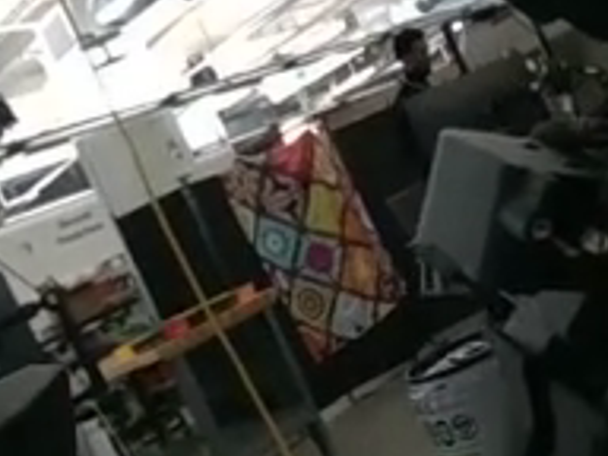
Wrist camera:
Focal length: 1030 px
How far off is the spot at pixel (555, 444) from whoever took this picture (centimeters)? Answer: 29.1 centimeters
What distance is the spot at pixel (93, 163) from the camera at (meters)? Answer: 5.088 meters
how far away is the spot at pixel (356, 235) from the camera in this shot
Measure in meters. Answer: 5.594 meters
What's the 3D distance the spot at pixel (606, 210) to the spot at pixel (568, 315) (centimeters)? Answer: 4.7 centimeters
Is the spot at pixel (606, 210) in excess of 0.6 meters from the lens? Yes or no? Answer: No
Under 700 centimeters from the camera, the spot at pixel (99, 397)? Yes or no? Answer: Yes
